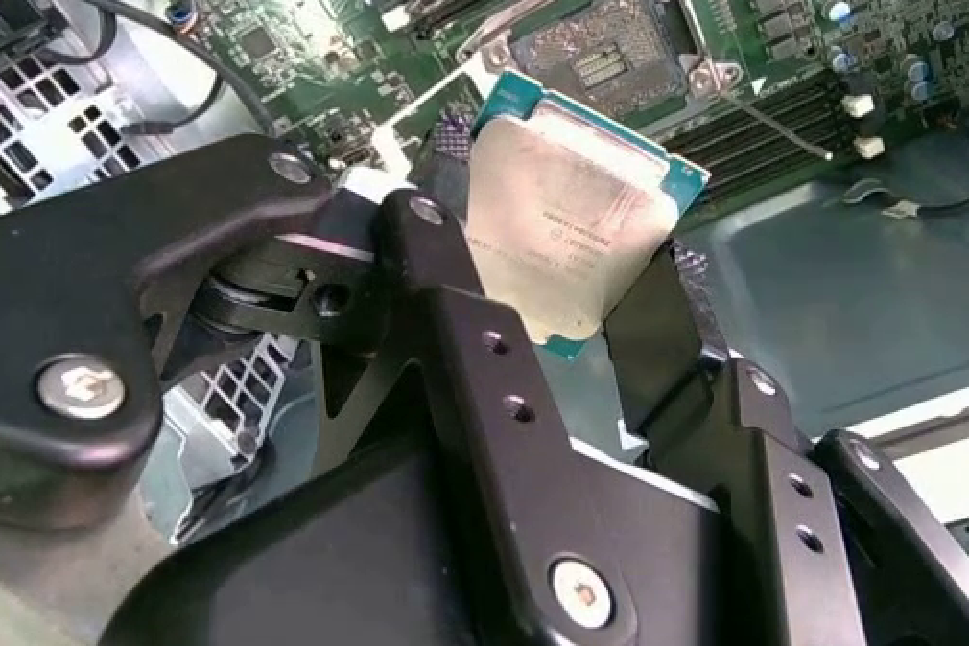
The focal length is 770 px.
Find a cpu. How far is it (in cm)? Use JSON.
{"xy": [563, 225], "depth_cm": 14.3}
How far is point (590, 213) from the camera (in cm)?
14.2
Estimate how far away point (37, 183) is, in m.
0.288
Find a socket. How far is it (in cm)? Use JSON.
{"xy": [607, 50], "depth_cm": 31.0}
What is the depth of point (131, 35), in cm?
32.7
